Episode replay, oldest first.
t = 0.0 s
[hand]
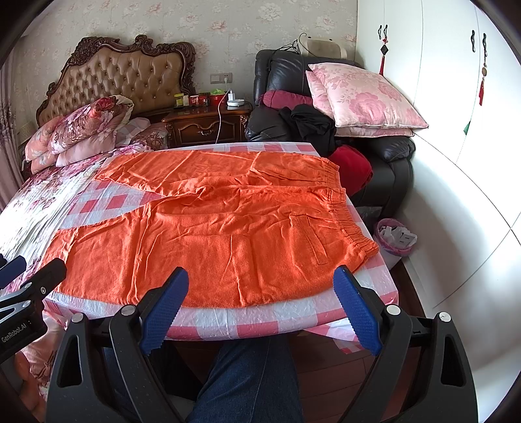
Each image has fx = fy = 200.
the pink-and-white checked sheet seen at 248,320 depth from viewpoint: 0.255 metres.
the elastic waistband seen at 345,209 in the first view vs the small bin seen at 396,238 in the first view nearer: The elastic waistband.
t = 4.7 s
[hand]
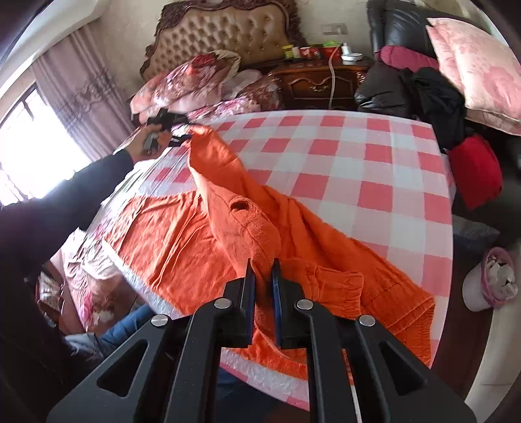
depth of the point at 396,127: 0.349 metres.
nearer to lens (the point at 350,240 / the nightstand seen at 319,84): The point at 350,240.
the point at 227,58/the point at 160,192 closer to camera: The point at 160,192.
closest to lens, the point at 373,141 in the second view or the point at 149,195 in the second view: The point at 373,141 in the second view.
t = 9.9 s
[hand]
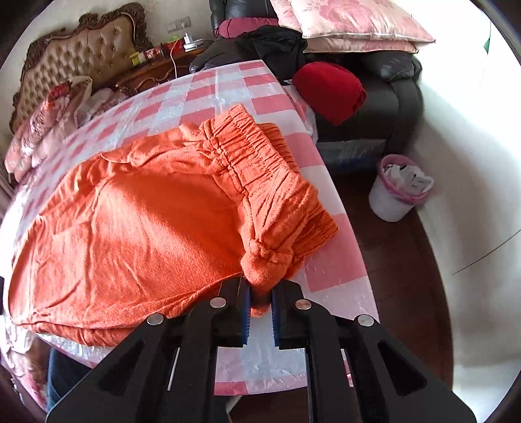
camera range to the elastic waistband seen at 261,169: 0.142 metres.
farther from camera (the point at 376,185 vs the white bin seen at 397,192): The point at 376,185.
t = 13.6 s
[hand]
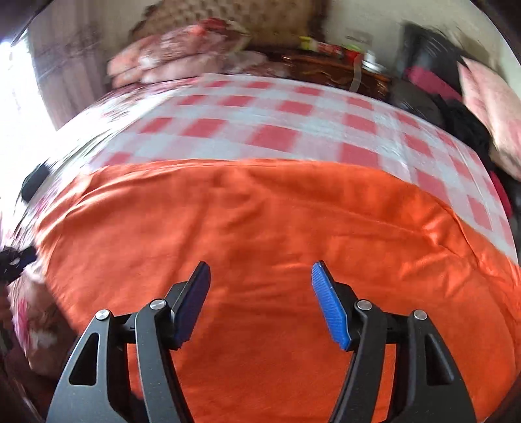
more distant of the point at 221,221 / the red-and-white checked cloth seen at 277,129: The red-and-white checked cloth seen at 277,129.
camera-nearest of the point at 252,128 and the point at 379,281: The point at 379,281.
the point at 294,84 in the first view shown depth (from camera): 1.029 metres.
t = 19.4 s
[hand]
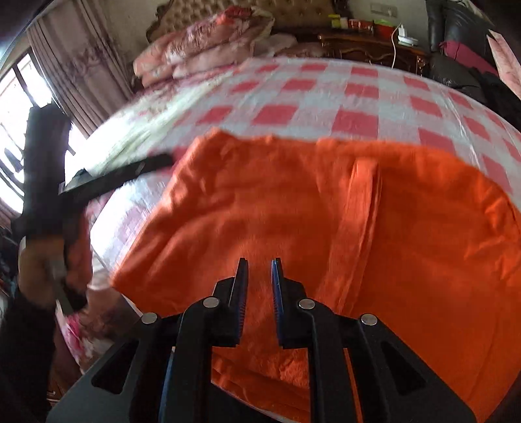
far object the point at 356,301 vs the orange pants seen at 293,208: The orange pants seen at 293,208.
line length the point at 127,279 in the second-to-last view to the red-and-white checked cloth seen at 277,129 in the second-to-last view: 0.255 metres.
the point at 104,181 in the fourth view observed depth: 0.225 metres.
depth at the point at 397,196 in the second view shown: 0.263 metres.
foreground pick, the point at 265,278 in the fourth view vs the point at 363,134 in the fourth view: The point at 265,278 in the fourth view.
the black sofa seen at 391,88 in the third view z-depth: 0.512 metres.
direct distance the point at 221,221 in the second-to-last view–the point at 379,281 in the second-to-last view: 0.138 metres.
